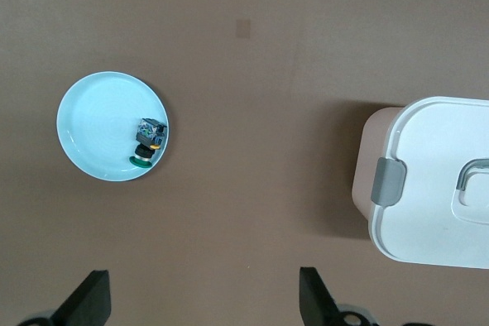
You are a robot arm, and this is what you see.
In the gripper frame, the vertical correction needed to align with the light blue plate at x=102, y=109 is 10.1cm up.
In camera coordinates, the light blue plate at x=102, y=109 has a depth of 54.2cm.
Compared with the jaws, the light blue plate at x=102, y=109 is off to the left.
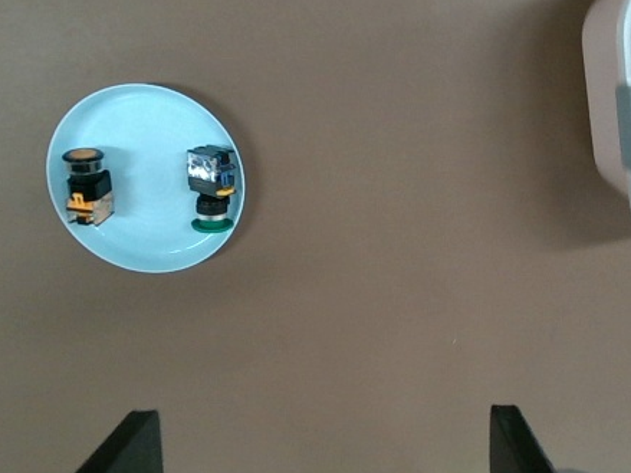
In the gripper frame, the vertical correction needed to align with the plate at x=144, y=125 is 10.7cm up.
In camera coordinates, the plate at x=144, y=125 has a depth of 52.6cm.
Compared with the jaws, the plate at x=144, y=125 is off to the left.
